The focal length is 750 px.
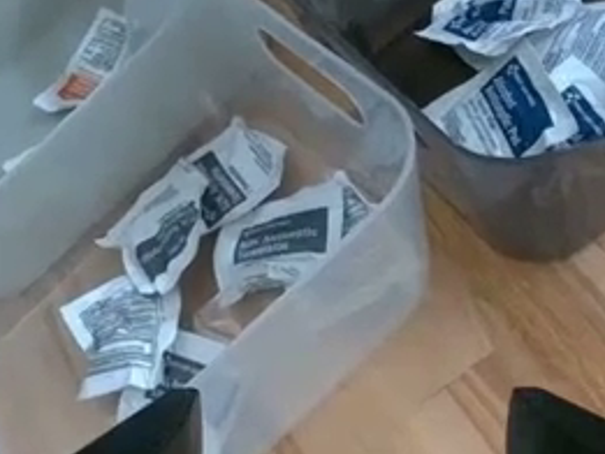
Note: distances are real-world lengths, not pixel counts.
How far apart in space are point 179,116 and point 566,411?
242 millimetres

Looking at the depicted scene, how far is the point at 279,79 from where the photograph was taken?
0.909 ft

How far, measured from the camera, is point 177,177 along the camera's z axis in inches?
12.43

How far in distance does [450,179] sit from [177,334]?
115mm

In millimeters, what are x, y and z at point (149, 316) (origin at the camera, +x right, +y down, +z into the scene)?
(-57, 34, 282)

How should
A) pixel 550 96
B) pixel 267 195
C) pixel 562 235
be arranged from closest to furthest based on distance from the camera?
pixel 562 235, pixel 550 96, pixel 267 195

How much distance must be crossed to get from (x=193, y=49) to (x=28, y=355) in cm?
14.2

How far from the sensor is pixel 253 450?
0.829 feet

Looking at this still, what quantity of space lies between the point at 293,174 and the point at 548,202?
4.23 inches

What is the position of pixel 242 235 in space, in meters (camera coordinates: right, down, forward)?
(-0.023, 0.004, 0.289)

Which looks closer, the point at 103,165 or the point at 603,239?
the point at 603,239

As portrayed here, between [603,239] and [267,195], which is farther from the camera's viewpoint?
[267,195]

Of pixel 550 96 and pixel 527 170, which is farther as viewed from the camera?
pixel 550 96

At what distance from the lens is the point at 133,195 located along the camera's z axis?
323mm

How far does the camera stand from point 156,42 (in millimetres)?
279

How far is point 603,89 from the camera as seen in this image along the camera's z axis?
0.268 meters

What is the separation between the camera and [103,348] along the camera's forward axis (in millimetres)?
281

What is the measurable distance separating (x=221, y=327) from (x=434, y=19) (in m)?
0.149

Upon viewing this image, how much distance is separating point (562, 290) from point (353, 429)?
3.31 inches

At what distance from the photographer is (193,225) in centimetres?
29.5

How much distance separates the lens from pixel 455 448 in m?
0.239

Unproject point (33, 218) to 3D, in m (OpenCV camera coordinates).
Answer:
(-0.105, -0.003, 0.296)

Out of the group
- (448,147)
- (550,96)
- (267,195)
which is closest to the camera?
(448,147)
